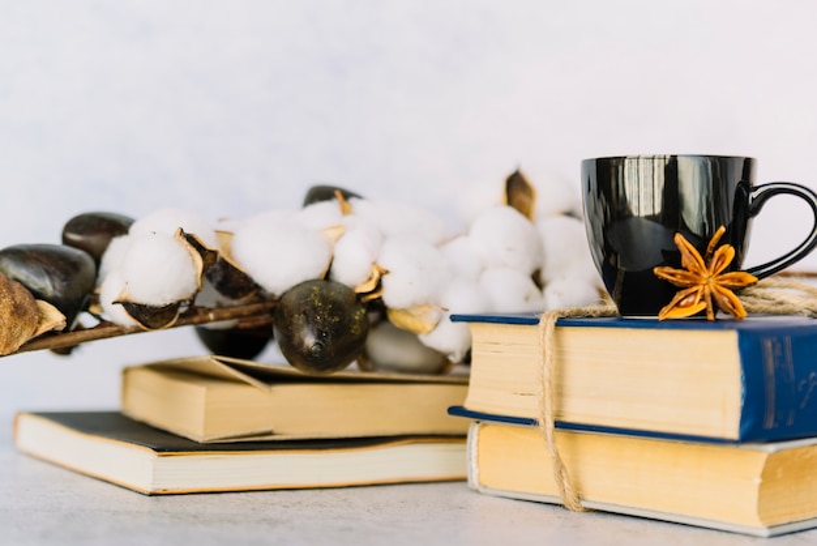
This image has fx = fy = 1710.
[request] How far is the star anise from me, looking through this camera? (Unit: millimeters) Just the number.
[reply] 669
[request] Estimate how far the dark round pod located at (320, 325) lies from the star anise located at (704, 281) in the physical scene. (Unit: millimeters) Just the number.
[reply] 160
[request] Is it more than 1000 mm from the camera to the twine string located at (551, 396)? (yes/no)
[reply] no
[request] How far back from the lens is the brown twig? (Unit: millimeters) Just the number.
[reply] 731
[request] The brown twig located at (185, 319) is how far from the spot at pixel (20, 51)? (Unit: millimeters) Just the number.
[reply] 298
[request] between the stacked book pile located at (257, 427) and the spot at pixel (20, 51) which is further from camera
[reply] spot at pixel (20, 51)
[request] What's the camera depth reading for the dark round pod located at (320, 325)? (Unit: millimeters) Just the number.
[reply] 715
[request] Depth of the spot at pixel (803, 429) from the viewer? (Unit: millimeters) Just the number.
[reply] 647
